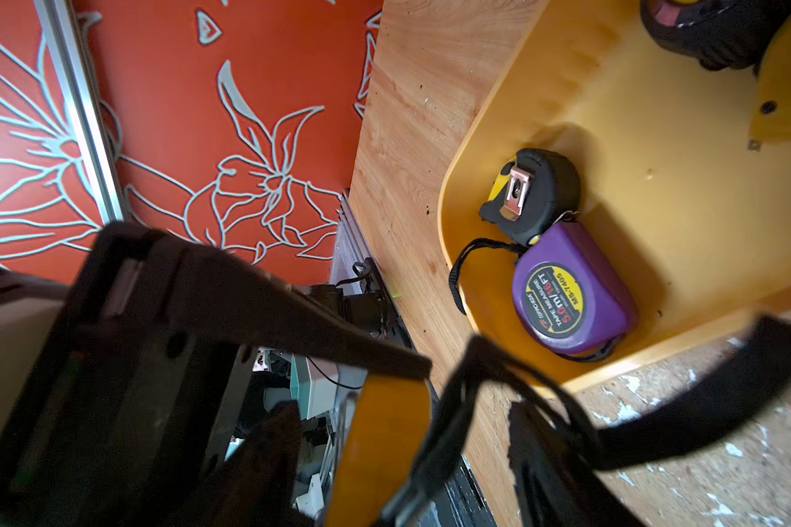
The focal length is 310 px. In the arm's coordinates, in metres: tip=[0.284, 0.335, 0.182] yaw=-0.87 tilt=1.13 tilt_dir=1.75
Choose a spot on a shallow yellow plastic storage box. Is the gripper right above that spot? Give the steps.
Shallow yellow plastic storage box: at (725, 230)
Where the gripper would land: (601, 364)
Offset right in the picture: about 0.023 m
Offset up in the picture: about 0.059 m
Picture right, in the arm's axes = (cos(yaw), sin(yaw)) = (cos(-0.87), sin(-0.87)) = (0.645, -0.764)
Picture up, in the arm's axes = (-sin(yaw), cos(yaw)) = (0.764, 0.645)
Move = offset right * picture right + offset up * picture up = 0.023 * (0.645, -0.764) + 0.059 * (0.764, 0.645) = (0.060, 0.020) m
Goal = tip + move = (0.284, 0.335) + (0.060, 0.020) = (0.344, 0.355) m
Length of the move = sqrt(0.060^2 + 0.020^2) = 0.063 m
Lined up (within 0.02 m)? 0.063 >= 0.02, so no
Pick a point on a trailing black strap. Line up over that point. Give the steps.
Trailing black strap: at (480, 243)
Where the gripper would land: (601, 364)
Offset right in the picture: about -0.102 m
Offset up in the picture: about 0.054 m
Picture right, in the arm's axes = (cos(yaw), sin(yaw)) = (cos(-0.87), sin(-0.87)) = (0.645, -0.764)
Picture up, in the arm's axes = (-sin(yaw), cos(yaw)) = (0.764, 0.645)
Move = offset right * picture right + offset up * picture up = -0.102 * (0.645, -0.764) + 0.054 * (0.764, 0.645) = (-0.025, 0.113) m
Goal = tip + move = (0.284, 0.335) + (-0.025, 0.113) = (0.259, 0.448) m
Length of the move = sqrt((-0.025)^2 + 0.113^2) = 0.116 m
Lined up before moving (within 0.02 m)? 0.116 >= 0.02, so no
